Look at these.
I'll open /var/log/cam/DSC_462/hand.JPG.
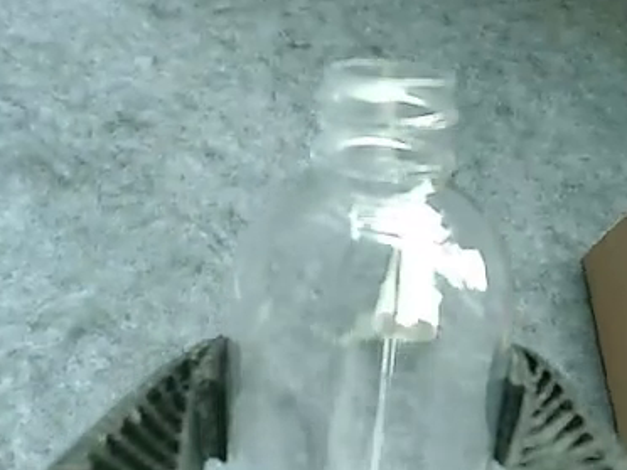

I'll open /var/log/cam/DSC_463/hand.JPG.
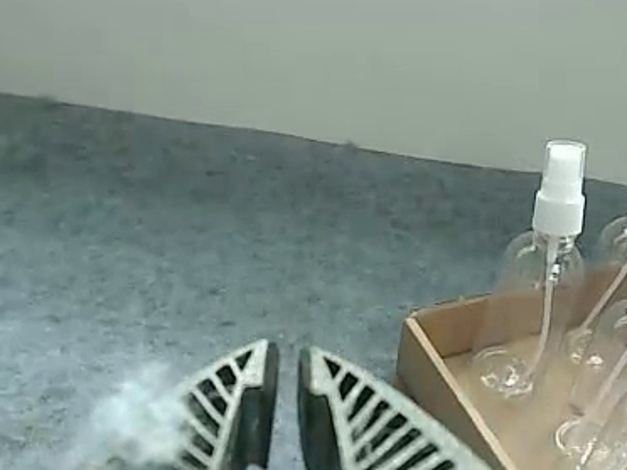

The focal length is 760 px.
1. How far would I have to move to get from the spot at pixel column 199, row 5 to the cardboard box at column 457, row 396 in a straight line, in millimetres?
343 mm
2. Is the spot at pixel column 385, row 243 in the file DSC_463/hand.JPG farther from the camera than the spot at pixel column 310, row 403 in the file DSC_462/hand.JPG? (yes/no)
yes
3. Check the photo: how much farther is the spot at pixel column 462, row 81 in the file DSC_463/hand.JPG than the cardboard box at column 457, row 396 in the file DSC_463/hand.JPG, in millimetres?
199 mm
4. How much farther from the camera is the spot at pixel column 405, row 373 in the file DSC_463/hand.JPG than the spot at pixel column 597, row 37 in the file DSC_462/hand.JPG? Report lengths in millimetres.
57 mm
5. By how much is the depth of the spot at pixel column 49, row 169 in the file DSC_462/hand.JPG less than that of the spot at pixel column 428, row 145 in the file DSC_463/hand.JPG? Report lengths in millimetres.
331 mm
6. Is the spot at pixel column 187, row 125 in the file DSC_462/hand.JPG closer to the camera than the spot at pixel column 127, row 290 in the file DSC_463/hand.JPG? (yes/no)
yes
